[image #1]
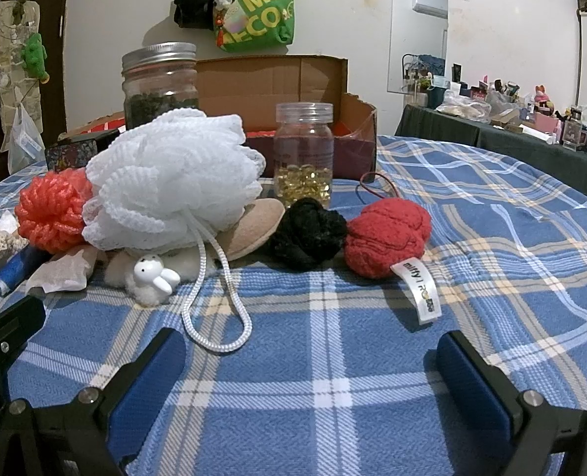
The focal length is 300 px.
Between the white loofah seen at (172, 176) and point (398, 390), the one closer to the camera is point (398, 390).
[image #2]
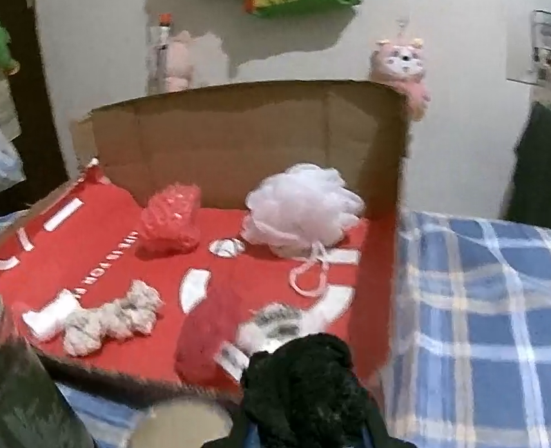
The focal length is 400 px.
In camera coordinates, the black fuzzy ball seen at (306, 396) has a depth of 0.098 meters.
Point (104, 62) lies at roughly 1.360 meters from the camera.
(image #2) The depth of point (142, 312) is 0.263 meters.
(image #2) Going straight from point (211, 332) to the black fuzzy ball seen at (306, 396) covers 0.131 meters.
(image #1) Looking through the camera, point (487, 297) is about 0.129 meters away.
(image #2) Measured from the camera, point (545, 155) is 0.909 meters away.
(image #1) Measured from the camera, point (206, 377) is 0.096 meters away.
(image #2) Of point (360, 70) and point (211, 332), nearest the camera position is point (211, 332).
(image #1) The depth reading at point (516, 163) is 0.352 meters.
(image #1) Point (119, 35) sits 1.092 meters from the camera.
